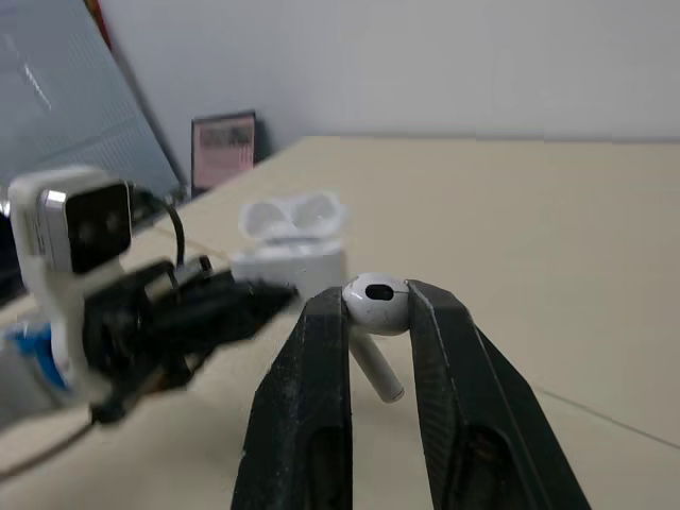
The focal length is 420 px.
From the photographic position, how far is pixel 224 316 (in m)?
0.18

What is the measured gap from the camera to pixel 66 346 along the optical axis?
19.3 centimetres

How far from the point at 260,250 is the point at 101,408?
0.10m

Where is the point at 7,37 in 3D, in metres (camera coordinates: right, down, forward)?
(-0.859, -0.569, 1.052)

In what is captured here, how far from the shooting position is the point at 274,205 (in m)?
0.19

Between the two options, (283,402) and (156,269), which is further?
(156,269)

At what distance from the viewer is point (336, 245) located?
17.3 cm

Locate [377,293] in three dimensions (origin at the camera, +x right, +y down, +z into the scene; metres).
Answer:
(0.009, 0.009, 0.099)

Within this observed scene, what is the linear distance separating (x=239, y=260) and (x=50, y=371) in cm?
12.7

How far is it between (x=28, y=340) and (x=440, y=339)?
8.94 inches

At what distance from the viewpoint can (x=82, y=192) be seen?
0.19m

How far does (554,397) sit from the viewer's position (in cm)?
24.9

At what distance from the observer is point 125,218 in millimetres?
218

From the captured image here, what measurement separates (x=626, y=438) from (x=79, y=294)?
296 mm

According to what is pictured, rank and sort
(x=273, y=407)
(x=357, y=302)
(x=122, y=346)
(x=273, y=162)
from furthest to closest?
(x=273, y=162) > (x=122, y=346) > (x=357, y=302) > (x=273, y=407)

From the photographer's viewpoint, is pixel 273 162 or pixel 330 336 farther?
pixel 273 162

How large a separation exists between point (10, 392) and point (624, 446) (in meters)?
0.33

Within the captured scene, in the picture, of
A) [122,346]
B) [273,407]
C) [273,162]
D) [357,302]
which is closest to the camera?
[273,407]

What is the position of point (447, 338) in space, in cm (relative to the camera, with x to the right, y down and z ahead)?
(1.9, 1.4, 7.1)

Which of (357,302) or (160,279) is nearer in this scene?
(357,302)

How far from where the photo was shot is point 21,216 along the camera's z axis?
0.18 m

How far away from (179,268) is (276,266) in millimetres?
89

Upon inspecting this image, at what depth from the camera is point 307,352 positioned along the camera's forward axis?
7.0 cm
